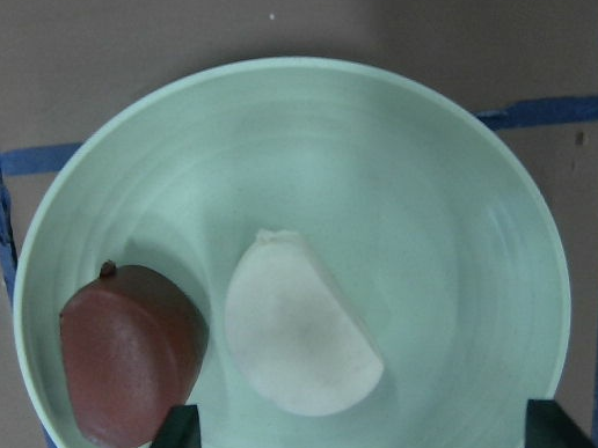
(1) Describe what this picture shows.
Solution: A round, pale green dish holding a white rounded object and a reddish-brown one sits on a dark surface marked with tape, with dark gripper tips at the bottom edge.
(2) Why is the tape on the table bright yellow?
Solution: The tape on the table is blue, not yellow.
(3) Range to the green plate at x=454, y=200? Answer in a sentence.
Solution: The camera sees the green plate at x=454, y=200 at a depth of 19.8 centimetres.
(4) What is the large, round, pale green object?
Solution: It is a shallow dish, like a plate or bowl.
